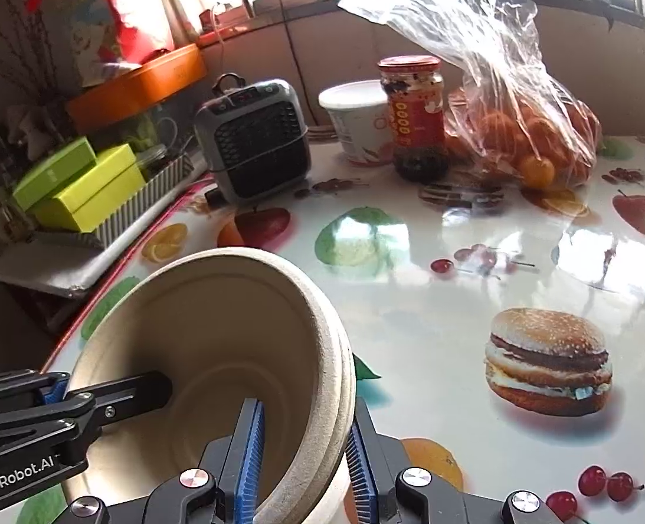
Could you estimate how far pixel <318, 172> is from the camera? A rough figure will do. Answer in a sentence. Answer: The distance between the lens and pixel <318, 172> is 46 centimeters.
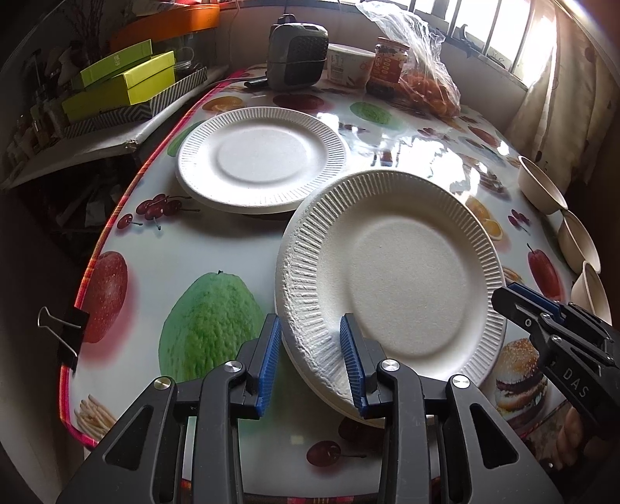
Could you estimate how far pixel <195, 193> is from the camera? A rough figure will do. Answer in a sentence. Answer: The distance between the lens and pixel <195, 193> is 17 centimeters.
